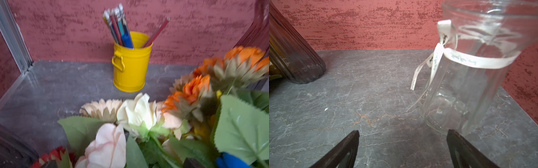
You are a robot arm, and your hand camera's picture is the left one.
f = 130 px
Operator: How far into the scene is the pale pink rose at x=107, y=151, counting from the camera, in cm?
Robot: approx. 15.5cm
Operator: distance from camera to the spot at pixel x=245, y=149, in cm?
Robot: approx. 17.6cm
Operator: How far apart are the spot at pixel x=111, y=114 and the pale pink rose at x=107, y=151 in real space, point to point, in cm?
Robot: approx. 7.4cm
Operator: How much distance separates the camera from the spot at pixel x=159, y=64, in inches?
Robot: approx. 18.7in
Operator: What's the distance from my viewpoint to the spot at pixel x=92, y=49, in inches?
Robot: approx. 17.3in
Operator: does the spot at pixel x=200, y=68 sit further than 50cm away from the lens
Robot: no
